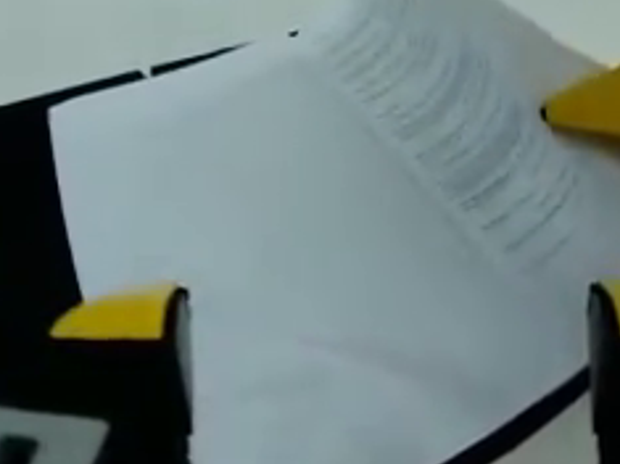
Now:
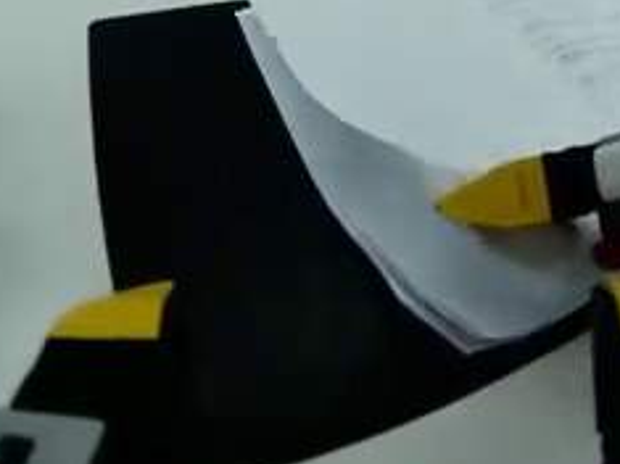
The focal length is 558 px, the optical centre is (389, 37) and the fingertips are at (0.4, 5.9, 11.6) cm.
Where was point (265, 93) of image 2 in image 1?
[57, 210]
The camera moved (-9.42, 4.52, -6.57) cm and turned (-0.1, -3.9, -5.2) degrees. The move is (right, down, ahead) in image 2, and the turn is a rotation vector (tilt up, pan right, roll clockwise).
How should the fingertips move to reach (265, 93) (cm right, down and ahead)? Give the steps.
Same point in image 1: (57, 210)
Lens distortion: too large to triangulate
Depth ≈ 33.2 cm
Right of the camera ≈ -7.6 cm
Down from the camera ≈ 3.4 cm
From the fingertips = (right, down, depth) - fingertips = (-7.6, 3.4, 33.2) - (0.4, 5.9, 11.6) = (-8.0, -2.5, 21.6) cm
Is that point where the fingertips would close? no
